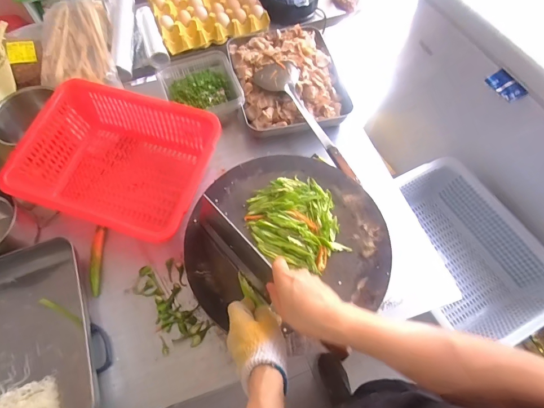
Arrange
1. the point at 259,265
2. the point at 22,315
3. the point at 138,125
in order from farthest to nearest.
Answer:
the point at 138,125 → the point at 22,315 → the point at 259,265

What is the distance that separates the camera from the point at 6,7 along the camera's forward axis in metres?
1.477

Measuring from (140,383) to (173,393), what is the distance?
0.180 feet

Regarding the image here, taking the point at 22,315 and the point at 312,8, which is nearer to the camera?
the point at 22,315

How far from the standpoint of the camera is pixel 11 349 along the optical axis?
520 mm

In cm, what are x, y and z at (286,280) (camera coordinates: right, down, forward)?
(1.7, 9.7, 41.8)

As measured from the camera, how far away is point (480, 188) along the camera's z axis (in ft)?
2.980

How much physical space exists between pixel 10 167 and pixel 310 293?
0.558 metres

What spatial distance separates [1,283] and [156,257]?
0.273 m

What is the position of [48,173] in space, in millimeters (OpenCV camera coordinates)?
(-438, -59, 624)

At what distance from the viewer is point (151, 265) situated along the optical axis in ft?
1.936

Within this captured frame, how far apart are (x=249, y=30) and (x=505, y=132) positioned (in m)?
0.732

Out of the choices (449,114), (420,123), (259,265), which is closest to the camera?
(259,265)

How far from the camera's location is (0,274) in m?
0.569

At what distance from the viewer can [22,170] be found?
22.67 inches

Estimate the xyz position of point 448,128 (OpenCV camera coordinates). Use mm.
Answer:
(589, -252, 1135)

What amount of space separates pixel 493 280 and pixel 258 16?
3.244ft

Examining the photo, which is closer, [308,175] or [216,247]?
[216,247]

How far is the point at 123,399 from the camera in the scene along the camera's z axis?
1.644 feet

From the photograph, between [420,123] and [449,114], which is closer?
[449,114]

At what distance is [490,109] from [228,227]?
0.812 m

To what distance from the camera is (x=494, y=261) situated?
3.082 ft

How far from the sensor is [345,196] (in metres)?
0.610
